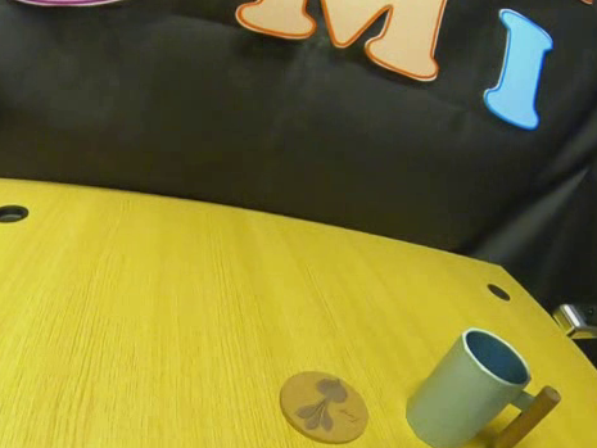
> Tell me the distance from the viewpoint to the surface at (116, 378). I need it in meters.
0.264
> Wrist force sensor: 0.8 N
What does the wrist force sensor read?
0.8 N
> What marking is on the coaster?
A dark plant-like design
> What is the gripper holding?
No gripper is visible, and nothing appears to be held.
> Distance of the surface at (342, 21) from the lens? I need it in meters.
0.563
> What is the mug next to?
The mug is next to a round coaster.
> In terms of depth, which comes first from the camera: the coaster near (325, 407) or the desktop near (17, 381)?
desktop
